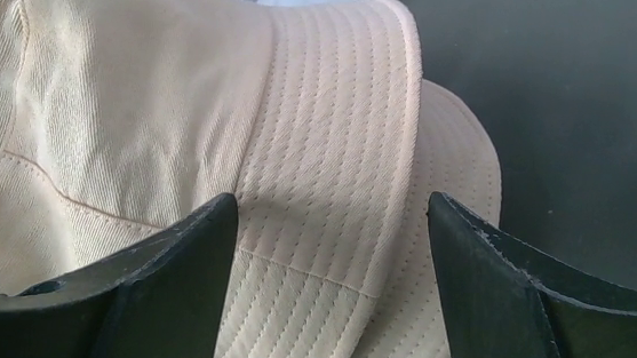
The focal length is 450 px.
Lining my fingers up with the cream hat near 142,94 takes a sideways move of 64 mm left.
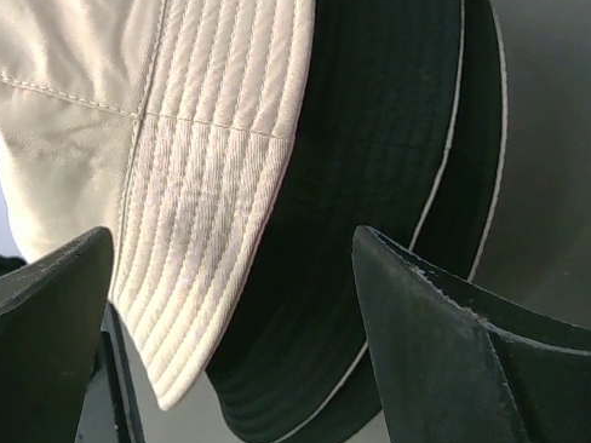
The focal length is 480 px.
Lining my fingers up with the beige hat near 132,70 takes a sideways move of 37 mm left.
